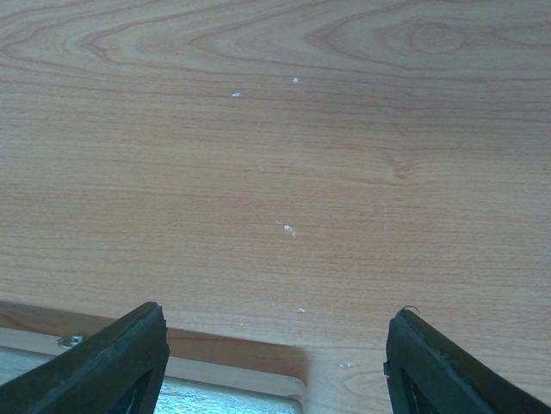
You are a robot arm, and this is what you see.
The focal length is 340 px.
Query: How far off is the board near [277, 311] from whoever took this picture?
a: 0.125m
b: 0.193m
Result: b
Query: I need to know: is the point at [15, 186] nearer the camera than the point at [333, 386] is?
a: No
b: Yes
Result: a
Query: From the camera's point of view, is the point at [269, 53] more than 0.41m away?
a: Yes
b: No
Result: b
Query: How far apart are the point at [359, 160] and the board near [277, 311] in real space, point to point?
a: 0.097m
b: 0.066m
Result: a
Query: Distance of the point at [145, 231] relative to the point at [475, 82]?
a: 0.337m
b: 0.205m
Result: b
